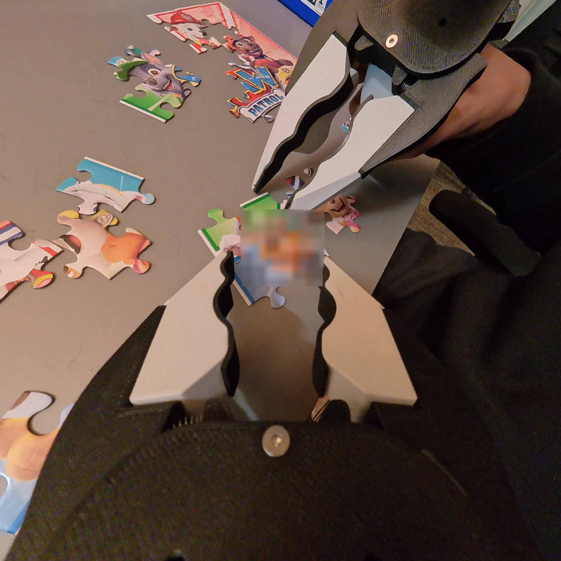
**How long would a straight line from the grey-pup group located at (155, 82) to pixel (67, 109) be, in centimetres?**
About 7.7cm.

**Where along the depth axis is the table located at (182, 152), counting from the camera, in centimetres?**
About 18.8cm.

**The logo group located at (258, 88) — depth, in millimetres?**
About 253mm.

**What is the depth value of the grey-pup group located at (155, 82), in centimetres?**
About 20.9cm.

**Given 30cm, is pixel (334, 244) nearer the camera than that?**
Yes.

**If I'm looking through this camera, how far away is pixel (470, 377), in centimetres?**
About 14.8cm.

